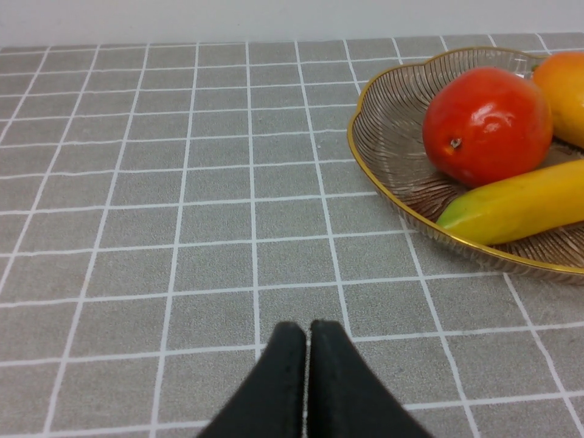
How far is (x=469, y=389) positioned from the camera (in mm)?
258

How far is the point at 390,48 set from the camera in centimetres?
54.1

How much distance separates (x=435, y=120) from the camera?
13.65 inches

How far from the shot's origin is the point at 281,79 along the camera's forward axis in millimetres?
494

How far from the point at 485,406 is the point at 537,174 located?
0.135 m

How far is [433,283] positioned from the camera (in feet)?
1.012

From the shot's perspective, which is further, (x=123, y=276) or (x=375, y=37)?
(x=375, y=37)

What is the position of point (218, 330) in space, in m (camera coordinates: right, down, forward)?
(-0.038, 0.058, 0.283)

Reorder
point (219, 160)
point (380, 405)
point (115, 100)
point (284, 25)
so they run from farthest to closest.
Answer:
point (284, 25) → point (115, 100) → point (219, 160) → point (380, 405)

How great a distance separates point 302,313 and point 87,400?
0.112m

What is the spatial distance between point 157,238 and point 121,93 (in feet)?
0.626

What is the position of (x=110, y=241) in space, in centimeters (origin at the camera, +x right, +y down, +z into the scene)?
(-11.0, 1.4, 33.4)

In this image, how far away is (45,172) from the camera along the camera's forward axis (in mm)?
387

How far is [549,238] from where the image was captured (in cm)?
33.1

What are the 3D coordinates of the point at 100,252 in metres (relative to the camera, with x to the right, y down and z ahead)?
(-0.113, 0.020, 0.327)

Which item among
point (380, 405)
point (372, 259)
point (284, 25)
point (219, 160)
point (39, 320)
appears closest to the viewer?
point (380, 405)

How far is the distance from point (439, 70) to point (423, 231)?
0.557 ft

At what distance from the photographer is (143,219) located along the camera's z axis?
0.349m

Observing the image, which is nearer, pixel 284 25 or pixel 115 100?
pixel 115 100

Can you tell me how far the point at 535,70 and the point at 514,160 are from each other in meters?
0.126

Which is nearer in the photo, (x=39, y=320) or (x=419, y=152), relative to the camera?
(x=39, y=320)

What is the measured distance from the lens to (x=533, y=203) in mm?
295

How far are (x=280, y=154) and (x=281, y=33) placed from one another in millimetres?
200
